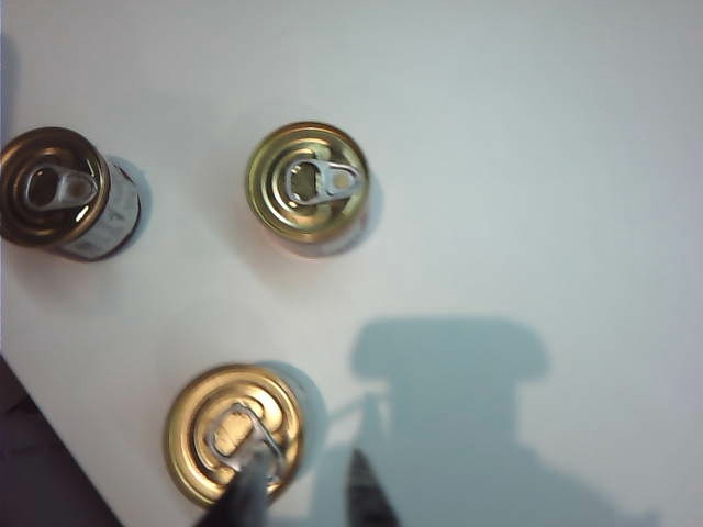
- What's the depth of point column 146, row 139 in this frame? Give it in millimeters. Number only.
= 263
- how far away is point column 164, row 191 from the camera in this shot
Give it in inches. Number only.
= 10.1
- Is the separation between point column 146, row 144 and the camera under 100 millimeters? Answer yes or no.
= No
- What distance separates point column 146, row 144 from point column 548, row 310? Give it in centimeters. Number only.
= 21.9
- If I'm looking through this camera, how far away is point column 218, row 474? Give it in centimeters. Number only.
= 19.4
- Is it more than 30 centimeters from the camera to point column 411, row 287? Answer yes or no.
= No
